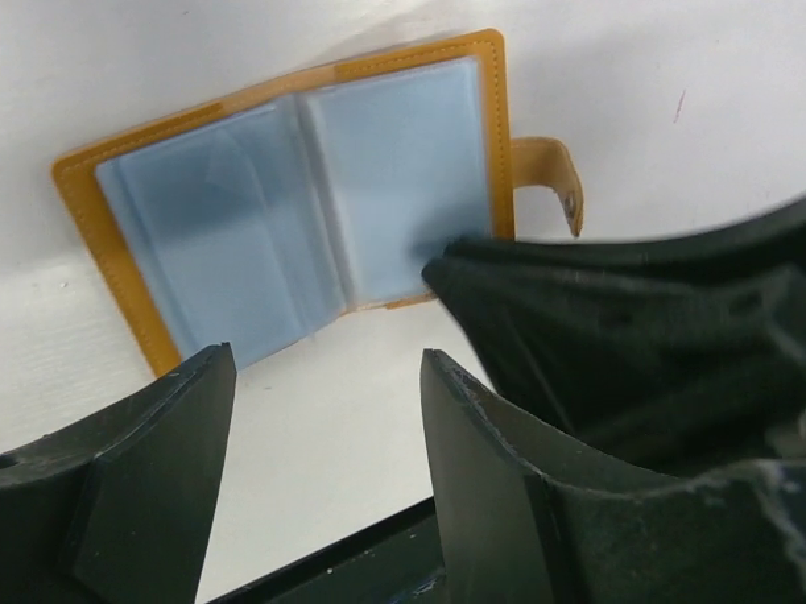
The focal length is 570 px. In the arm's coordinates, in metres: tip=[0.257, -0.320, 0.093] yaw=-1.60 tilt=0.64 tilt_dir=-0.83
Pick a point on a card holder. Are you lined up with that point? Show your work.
Card holder: at (267, 209)
Spot straight below the gripper: (240, 257)
Gap right in the image ≈ 0.013 m
Gap up in the image ≈ 0.016 m
Image right, in the arm's axes = (cos(yaw), sin(yaw)) = (cos(-1.60), sin(-1.60)) = (-0.029, -1.000)
Image up, in the arm's axes = (-sin(yaw), cos(yaw)) = (1.000, -0.029)
Move = gap right × image right + gap up × image up = 0.013 × (-0.029, -1.000) + 0.016 × (1.000, -0.029) = (0.016, -0.013) m
Goal = tip + move = (0.257, -0.320) + (0.016, -0.013) = (0.273, -0.333) m
Length of the move = √(0.016² + (-0.013)²) = 0.021 m
Lined up (within 0.02 m)? 0.021 ≥ 0.02, so no
